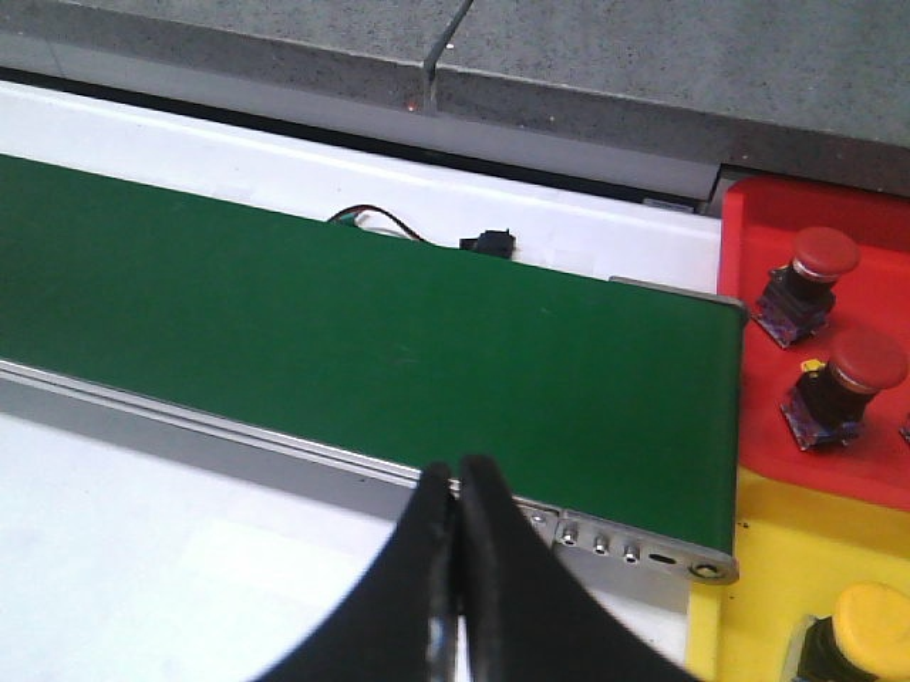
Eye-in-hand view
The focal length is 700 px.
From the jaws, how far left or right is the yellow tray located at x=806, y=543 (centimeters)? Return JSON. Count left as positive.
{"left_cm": -18.6}

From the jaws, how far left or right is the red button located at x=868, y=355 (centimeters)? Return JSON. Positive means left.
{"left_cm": -21.0}

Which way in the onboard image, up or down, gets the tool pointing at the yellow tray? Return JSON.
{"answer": "down"}

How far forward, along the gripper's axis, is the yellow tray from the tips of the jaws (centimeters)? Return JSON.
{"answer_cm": 21.6}

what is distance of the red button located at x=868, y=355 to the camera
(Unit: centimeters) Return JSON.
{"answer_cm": 36.3}

